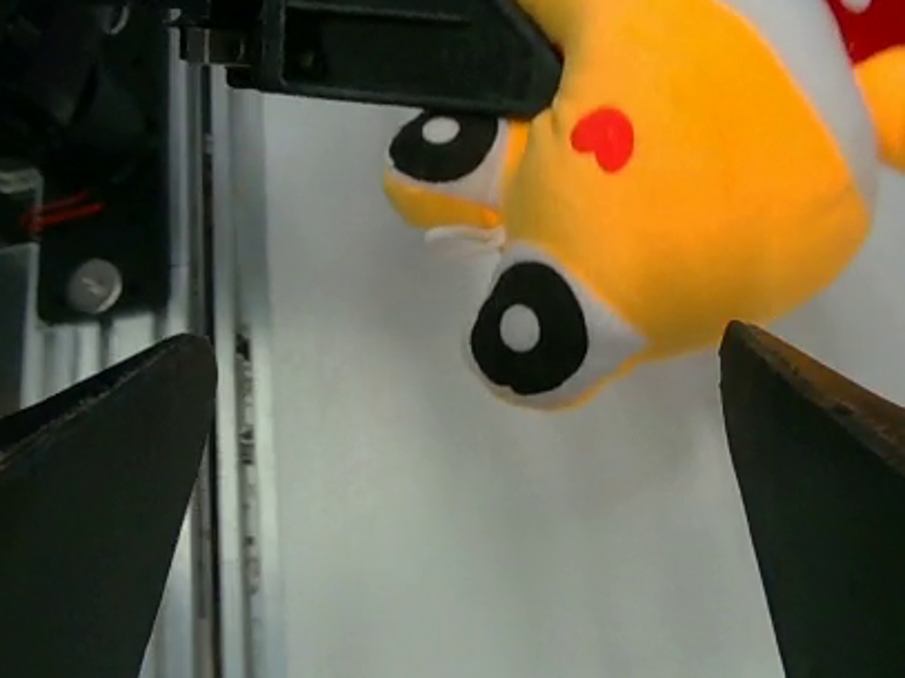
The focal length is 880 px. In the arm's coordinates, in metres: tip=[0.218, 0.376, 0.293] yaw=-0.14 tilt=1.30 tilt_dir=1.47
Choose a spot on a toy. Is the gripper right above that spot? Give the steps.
Toy: at (692, 185)
Where the gripper would land: (505, 412)
Error right in the image ≈ 0.042 m
Error up in the image ≈ 0.039 m
Image right, in the arm's axes = (cos(yaw), sin(yaw)) = (cos(-0.14), sin(-0.14)) = (0.990, -0.140)
Image up, in the arm's axes = (-sin(yaw), cos(yaw)) = (0.140, 0.990)
Move = error right × image right + error up × image up = 0.042 × (0.990, -0.140) + 0.039 × (0.140, 0.990) = (0.047, 0.033) m
New position = tip + move = (0.218, 0.376) + (0.047, 0.033) = (0.265, 0.409) m
Length of the move = √(0.047² + 0.033²) = 0.057 m
Lined up (within 0.02 m)? 0.057 ≥ 0.02, so no
